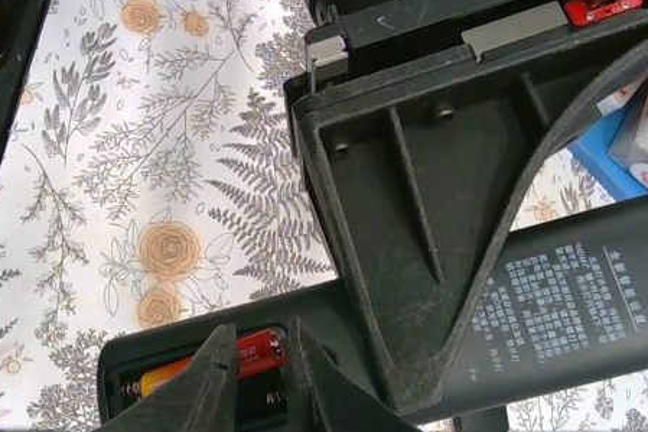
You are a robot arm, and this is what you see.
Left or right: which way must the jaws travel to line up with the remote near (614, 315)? right
